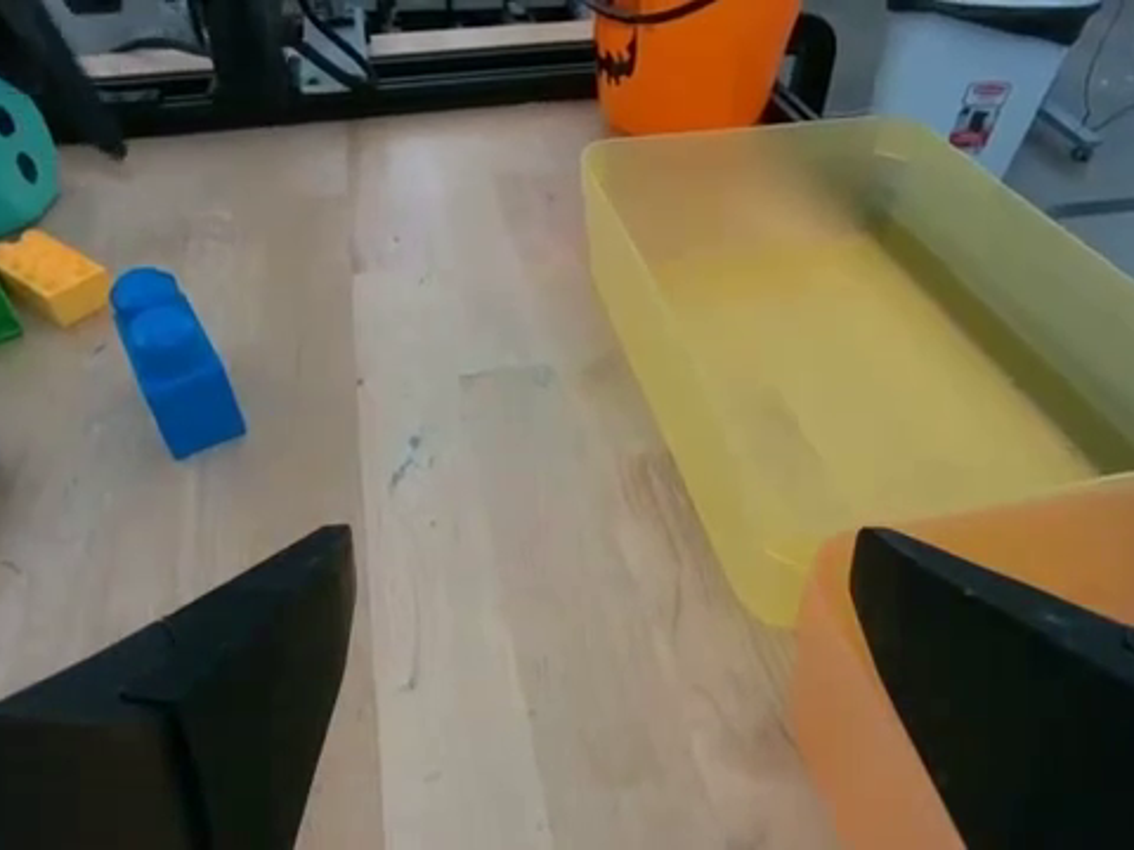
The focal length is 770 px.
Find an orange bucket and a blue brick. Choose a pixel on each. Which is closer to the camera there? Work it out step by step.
Orange bucket: pixel (688, 50), depth ≈ 45.6 cm
Blue brick: pixel (173, 357), depth ≈ 29.4 cm
Compare the depths: 29.4 < 45.6
Closer: blue brick
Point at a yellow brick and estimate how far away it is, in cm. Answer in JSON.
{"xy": [57, 282], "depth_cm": 37.3}
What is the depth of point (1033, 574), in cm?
24.3
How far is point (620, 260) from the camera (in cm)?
33.0
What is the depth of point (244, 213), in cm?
45.7
